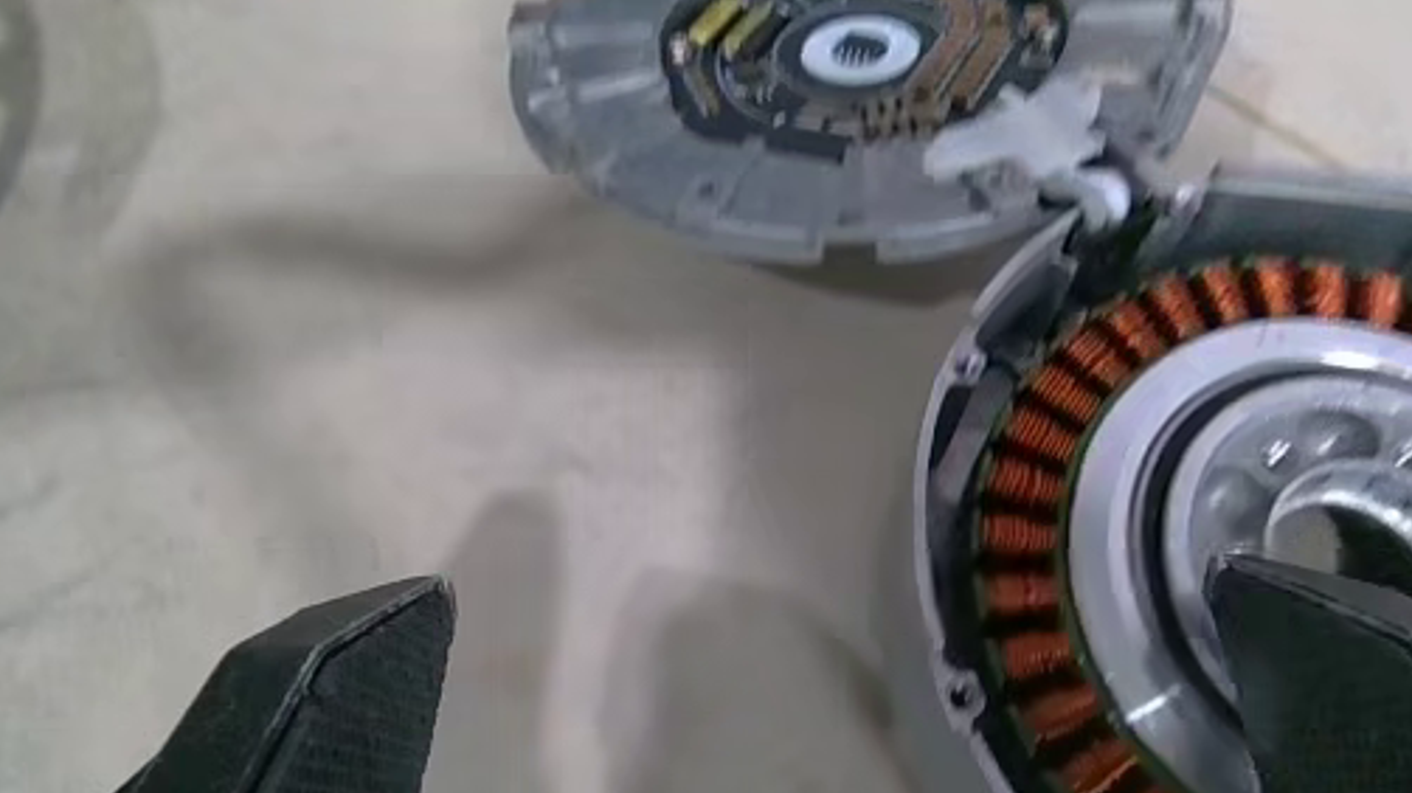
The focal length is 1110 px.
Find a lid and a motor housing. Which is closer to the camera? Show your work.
Lid: at (862, 57), depth ≈ 16.5 cm
Motor housing: at (1120, 566), depth ≈ 11.6 cm
Depths: 11.6 < 16.5
Closer to the camera: motor housing
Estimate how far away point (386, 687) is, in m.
0.085
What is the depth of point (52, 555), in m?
0.145
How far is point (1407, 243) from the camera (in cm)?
12.7
